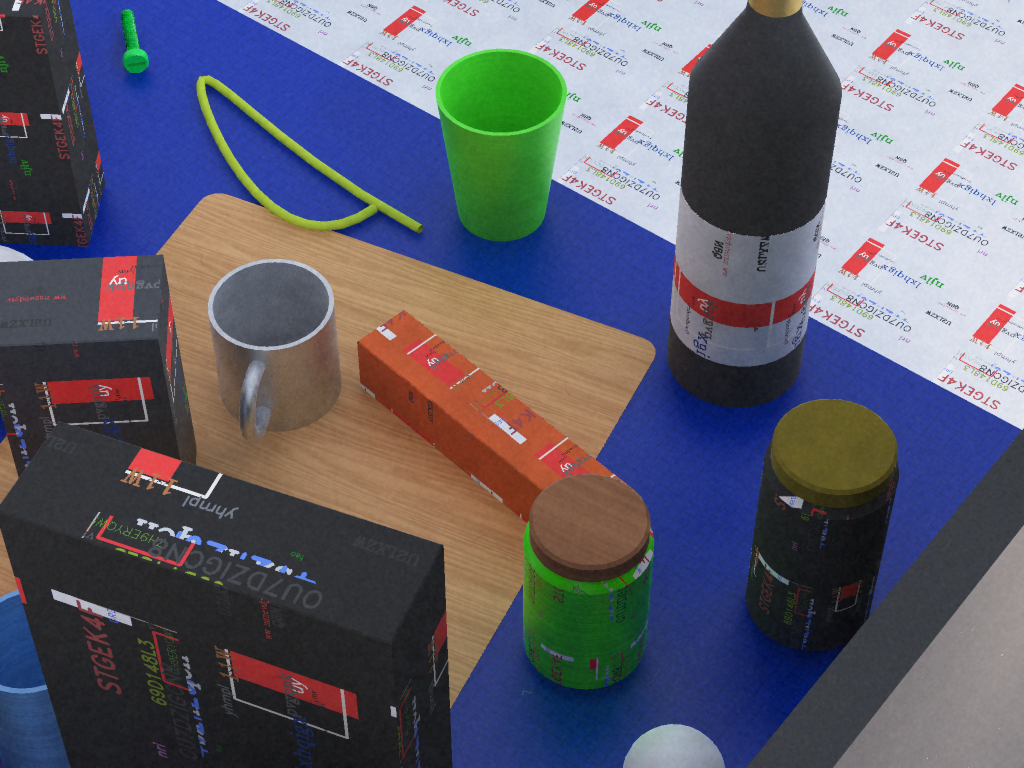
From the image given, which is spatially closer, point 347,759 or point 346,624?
point 346,624

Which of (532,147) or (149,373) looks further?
(532,147)

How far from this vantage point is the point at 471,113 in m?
1.470

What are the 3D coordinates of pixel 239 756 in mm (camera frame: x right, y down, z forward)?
(-134, 183, 1056)

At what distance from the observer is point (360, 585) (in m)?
0.945

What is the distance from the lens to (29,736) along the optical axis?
1.140 meters

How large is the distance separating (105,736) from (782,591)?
1.266ft

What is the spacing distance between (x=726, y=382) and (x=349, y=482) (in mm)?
247

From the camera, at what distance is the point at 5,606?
1.151 metres

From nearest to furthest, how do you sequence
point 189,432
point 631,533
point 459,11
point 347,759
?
point 347,759 → point 631,533 → point 189,432 → point 459,11

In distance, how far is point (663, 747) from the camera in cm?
114.8

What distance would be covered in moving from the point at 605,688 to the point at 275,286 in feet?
1.123

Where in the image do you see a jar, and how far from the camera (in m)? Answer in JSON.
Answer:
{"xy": [821, 523], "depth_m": 1.159}

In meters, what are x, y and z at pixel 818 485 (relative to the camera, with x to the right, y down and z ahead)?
(0.164, 0.054, 1.146)

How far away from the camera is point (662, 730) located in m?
1.161

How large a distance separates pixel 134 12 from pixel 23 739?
69.0cm

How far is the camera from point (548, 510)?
117.5 cm

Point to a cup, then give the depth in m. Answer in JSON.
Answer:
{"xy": [501, 163], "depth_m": 1.412}

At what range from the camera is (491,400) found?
132.4 cm
